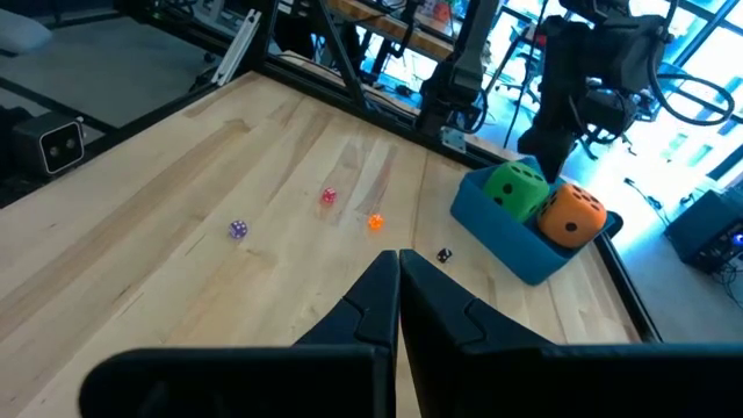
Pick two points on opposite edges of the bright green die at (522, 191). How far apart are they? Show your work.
Real size ≈ 8.1 cm
Opposite edges: (496, 170), (538, 205)
Apparent size = √((538 − 496)² + (205 − 170)²) = 55 px
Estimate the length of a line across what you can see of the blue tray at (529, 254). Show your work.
Real size ≈ 17.2 cm
Opposite edges: (463, 180), (555, 271)
Apparent size = √((555 − 463)² + (271 − 180)²) = 129 px
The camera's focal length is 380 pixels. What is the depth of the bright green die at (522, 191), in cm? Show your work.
Depth = focal length × real size ÷ apparent size = 380 × 8.1 ÷ 55 = 56.0 cm
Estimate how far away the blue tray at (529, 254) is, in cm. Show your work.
Depth = focal length × real size ÷ apparent size = 380 × 17.2 ÷ 129 = 50.7 cm
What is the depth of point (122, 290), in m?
0.308
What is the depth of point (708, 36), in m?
3.706
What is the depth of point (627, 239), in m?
2.922
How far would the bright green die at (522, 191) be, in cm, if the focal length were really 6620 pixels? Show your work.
Depth = focal length × real size ÷ apparent size = 6620 × 8.1 ÷ 55 = 974.9 cm
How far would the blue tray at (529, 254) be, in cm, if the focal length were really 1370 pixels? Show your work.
Depth = focal length × real size ÷ apparent size = 1370 × 17.2 ÷ 129 = 182.7 cm
